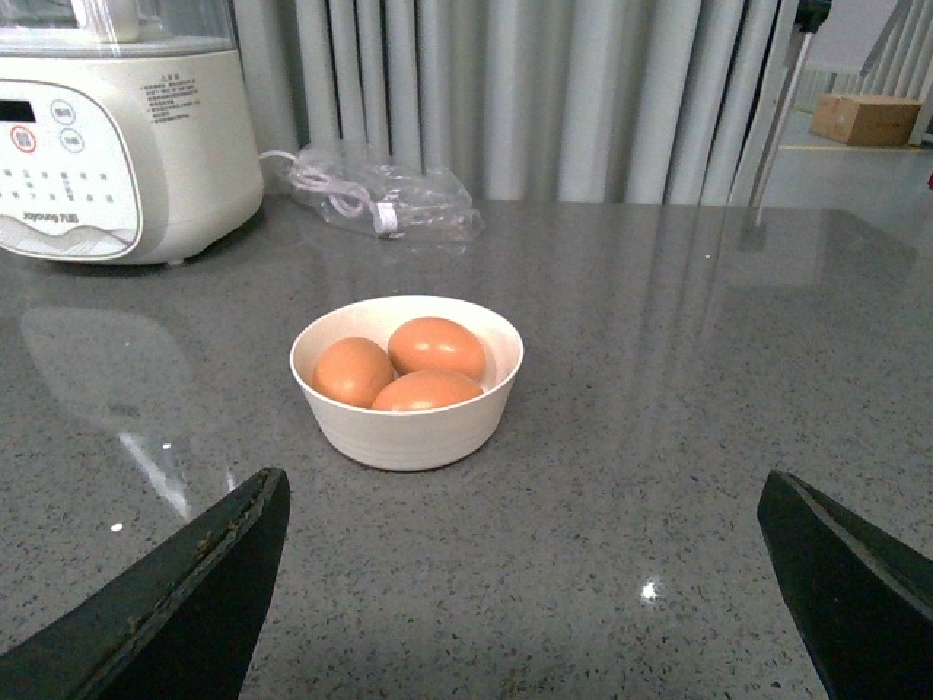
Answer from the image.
**From where this photo was taken, how far away is the white bowl near column 413, row 441?**
259 mm

**Looking down from my wrist, is the white bowl near column 413, row 441 off to my left?**
yep

